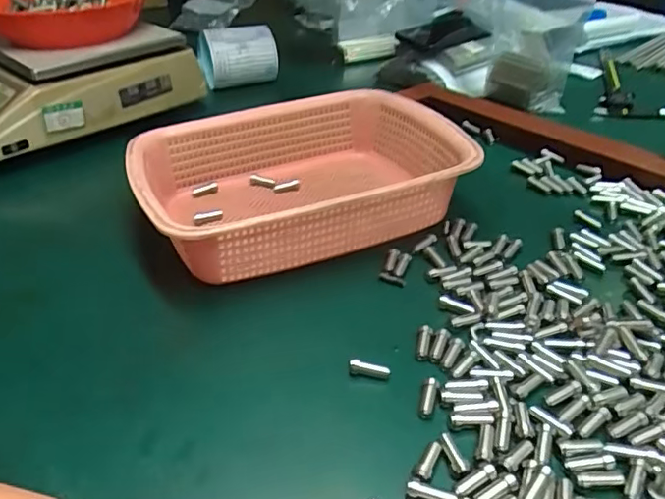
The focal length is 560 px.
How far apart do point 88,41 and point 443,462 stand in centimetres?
66.4

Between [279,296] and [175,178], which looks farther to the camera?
[175,178]

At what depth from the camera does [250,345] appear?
0.41 metres

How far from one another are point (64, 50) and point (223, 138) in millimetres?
280

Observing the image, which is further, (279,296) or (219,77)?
(219,77)

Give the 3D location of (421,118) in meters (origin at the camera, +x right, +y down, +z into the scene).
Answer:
(0.093, -0.138, 0.595)

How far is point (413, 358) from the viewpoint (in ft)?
1.32

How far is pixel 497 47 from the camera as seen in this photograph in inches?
33.57

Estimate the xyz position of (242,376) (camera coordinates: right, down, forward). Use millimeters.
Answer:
(-64, 90, 388)

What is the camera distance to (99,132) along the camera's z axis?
2.301 ft

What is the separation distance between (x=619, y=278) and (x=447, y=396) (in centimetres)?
20.3

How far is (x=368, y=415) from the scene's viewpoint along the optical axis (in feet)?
1.18

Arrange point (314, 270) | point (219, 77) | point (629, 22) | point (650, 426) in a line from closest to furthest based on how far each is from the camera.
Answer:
point (650, 426)
point (314, 270)
point (219, 77)
point (629, 22)

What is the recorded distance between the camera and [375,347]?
40.9 centimetres

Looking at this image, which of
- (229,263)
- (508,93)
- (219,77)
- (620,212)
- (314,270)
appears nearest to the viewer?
(229,263)

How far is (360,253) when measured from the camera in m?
0.50

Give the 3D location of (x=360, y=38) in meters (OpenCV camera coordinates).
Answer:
(0.049, -0.370, 0.987)

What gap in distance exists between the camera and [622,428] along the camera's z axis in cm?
34.9

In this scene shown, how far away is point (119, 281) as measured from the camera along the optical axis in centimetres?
51.6

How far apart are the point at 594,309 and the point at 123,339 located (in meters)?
0.36

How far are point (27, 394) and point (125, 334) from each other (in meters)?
0.08

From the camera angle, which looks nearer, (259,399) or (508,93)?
(259,399)

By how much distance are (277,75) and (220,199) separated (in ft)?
1.28
